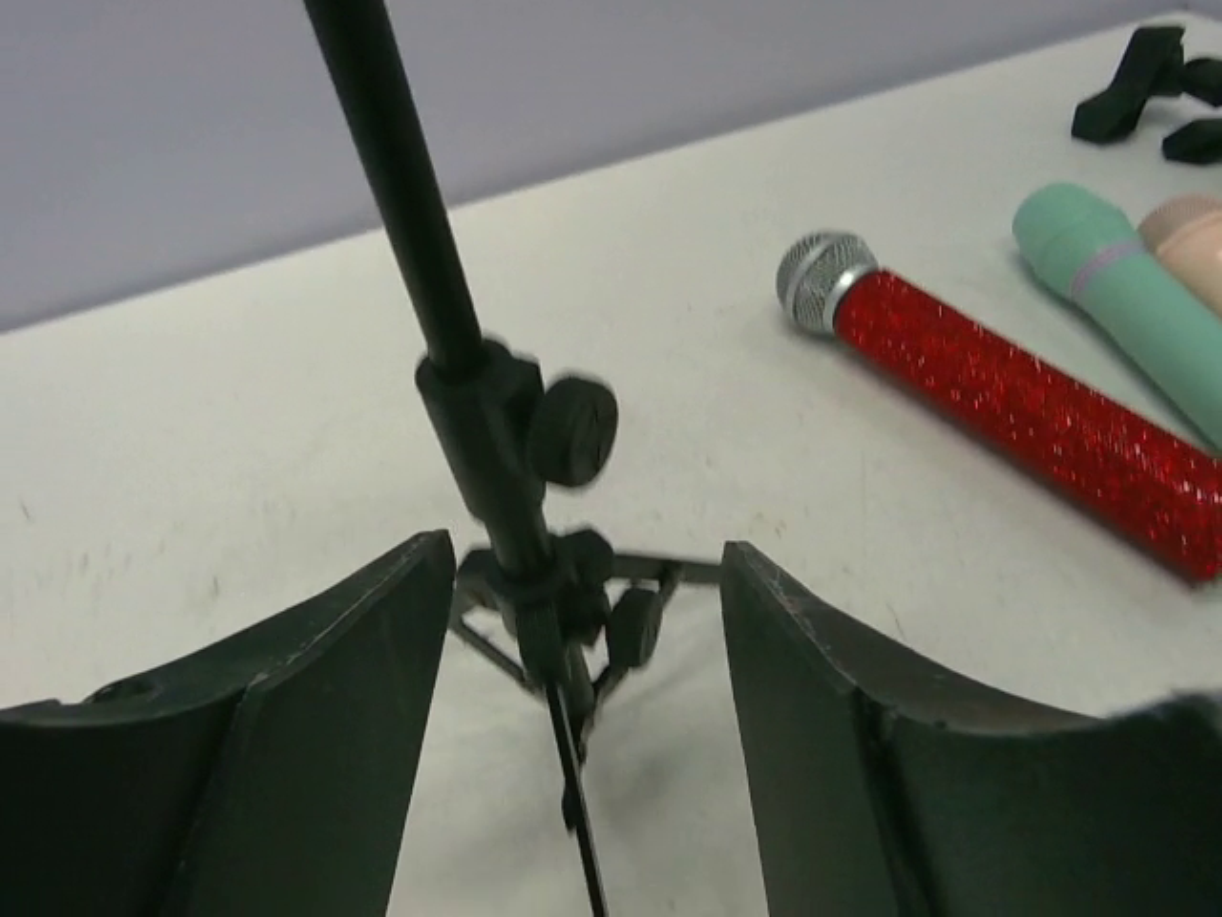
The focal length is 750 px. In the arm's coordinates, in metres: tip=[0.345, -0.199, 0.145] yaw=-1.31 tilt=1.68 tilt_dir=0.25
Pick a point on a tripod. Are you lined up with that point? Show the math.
Tripod: pixel (516, 434)
Where the gripper would land if lowered straight down: (633, 810)
Gap right in the picture: about -0.010 m
Gap up in the picture: about 0.011 m
Picture right, in the arm's axes = (cos(yaw), sin(yaw)) = (cos(-1.31), sin(-1.31)) = (0.258, -0.966)
Picture up, in the arm's axes = (-sin(yaw), cos(yaw)) = (0.966, 0.258)
Move = gap right * picture right + gap up * picture up = -0.010 * (0.258, -0.966) + 0.011 * (0.966, 0.258) = (0.008, 0.012) m
Target = tip + move = (0.345, -0.199) + (0.008, 0.012) = (0.353, -0.187) m
Length of the move = sqrt(0.008^2 + 0.012^2) = 0.014 m
Lined up (within 0.02 m)? 0.014 < 0.02, so yes
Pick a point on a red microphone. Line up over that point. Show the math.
Red microphone: pixel (1135, 476)
Where the gripper would land if lowered straight down: (633, 810)
Gap right in the picture: about 0.187 m
Gap up in the picture: about 0.099 m
Picture right, in the arm's axes = (cos(yaw), sin(yaw)) = (cos(-1.31), sin(-1.31)) = (0.258, -0.966)
Picture up, in the arm's axes = (-sin(yaw), cos(yaw)) = (0.966, 0.258)
Move = gap right * picture right + gap up * picture up = 0.187 * (0.258, -0.966) + 0.099 * (0.966, 0.258) = (0.144, -0.155) m
Target = tip + move = (0.345, -0.199) + (0.144, -0.155) = (0.489, -0.354) m
Length of the move = sqrt(0.144^2 + (-0.155)^2) = 0.212 m
Already lined up (within 0.02 m)? 0.212 >= 0.02, so no
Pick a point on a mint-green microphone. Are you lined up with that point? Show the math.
Mint-green microphone: pixel (1079, 243)
Where the gripper would land if lowered straight down: (633, 810)
Gap right in the picture: about 0.225 m
Gap up in the picture: about 0.246 m
Picture right, in the arm's axes = (cos(yaw), sin(yaw)) = (cos(-1.31), sin(-1.31)) = (0.258, -0.966)
Picture up, in the arm's axes = (-sin(yaw), cos(yaw)) = (0.966, 0.258)
Move = gap right * picture right + gap up * picture up = 0.225 * (0.258, -0.966) + 0.246 * (0.966, 0.258) = (0.296, -0.154) m
Target = tip + move = (0.345, -0.199) + (0.296, -0.154) = (0.641, -0.353) m
Length of the move = sqrt(0.296^2 + (-0.154)^2) = 0.334 m
Lined up (within 0.02 m)? 0.334 >= 0.02, so no
